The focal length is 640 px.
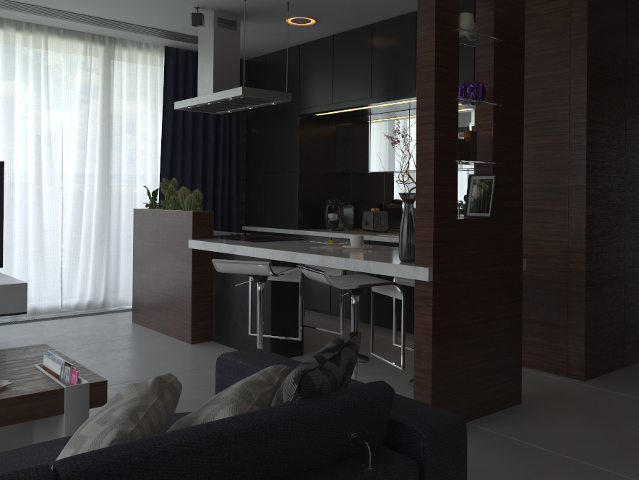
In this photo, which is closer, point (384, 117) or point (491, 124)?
point (491, 124)

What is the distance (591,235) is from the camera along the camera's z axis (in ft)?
12.6

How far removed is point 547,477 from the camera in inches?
100

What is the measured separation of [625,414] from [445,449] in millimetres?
2056

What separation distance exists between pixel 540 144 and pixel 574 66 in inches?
19.9

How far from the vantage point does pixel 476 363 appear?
3164 millimetres

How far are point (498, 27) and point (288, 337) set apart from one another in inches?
86.5

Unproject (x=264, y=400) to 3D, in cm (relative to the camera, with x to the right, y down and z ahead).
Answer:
(-14, 40, 162)

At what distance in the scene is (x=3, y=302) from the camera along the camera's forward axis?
13.4ft

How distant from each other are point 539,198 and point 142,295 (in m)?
3.22

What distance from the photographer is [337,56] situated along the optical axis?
222 inches

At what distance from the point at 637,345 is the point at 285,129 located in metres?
3.61

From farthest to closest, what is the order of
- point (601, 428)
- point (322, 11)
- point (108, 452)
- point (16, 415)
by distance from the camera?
point (322, 11), point (601, 428), point (16, 415), point (108, 452)

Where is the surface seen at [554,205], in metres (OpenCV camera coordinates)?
(1.45, -0.22, 3.94)

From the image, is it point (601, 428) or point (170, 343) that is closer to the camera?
point (601, 428)

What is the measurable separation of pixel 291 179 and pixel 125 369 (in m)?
2.76

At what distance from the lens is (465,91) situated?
10.0 ft

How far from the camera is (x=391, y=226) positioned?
6132mm

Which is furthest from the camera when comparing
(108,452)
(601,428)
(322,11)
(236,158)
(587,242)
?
(236,158)

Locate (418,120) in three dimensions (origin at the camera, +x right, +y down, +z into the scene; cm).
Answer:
(46, -56, 295)

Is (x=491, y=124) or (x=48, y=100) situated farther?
(x=48, y=100)

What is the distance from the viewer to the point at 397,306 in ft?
17.0

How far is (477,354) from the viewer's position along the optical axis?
3.17 metres
